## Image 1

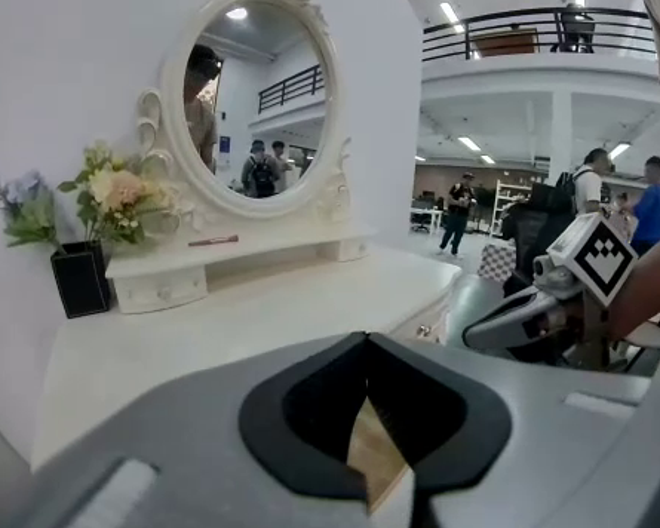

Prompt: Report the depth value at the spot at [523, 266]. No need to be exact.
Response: About 113cm.

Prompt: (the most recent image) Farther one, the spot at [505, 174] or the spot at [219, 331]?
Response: The spot at [505, 174].

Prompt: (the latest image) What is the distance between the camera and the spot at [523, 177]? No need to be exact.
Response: About 360cm.

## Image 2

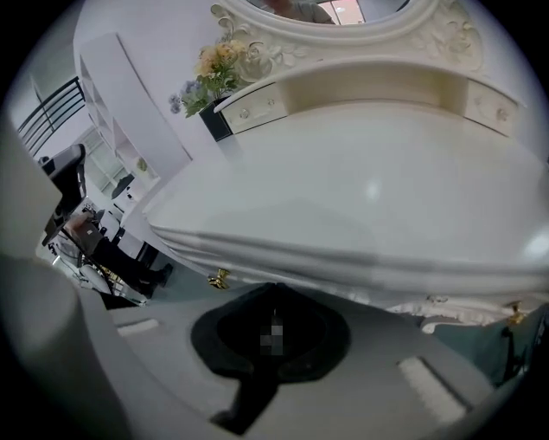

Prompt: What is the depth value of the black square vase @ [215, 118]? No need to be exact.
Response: About 34cm.

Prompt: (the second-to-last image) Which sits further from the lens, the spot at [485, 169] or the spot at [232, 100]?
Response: The spot at [485, 169].

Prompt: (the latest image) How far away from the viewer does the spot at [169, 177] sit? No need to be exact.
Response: About 71cm.

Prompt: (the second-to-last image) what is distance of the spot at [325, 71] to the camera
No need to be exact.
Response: About 60cm.

